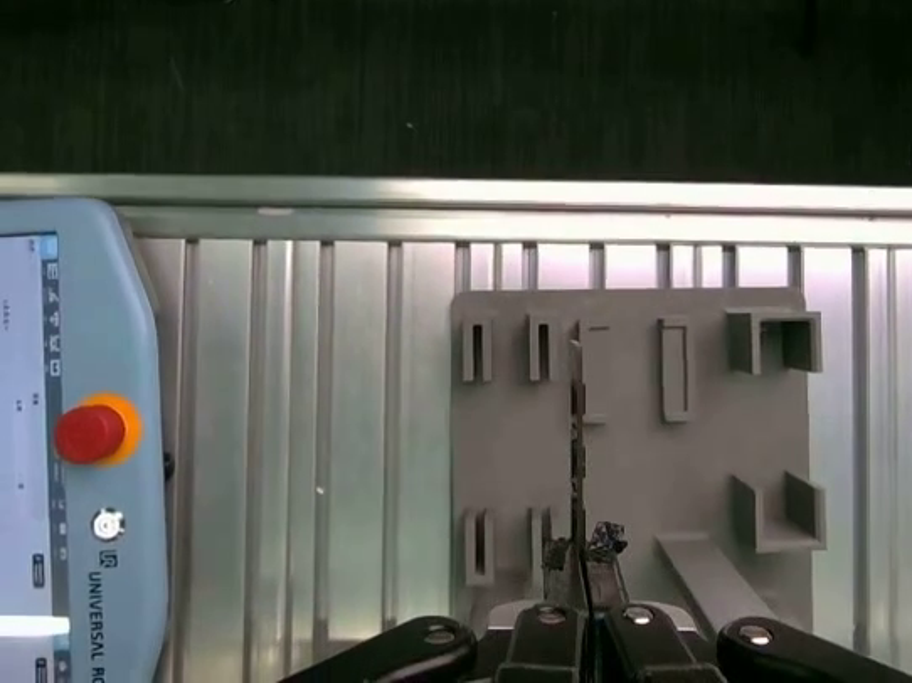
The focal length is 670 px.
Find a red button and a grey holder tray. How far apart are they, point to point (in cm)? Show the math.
Red button: at (91, 431), depth ≈ 32.5 cm
Grey holder tray: at (694, 396), depth ≈ 37.4 cm
Difference across the image ≈ 30.8 cm
Depth difference = 37.4 − 32.5 = 4.9 cm
Total distance = √(difference across the image² + depth difference²) = √(30.8² + 4.9²) = 31.2 cm
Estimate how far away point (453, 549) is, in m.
0.38
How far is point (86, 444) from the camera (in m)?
0.33
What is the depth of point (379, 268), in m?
0.39
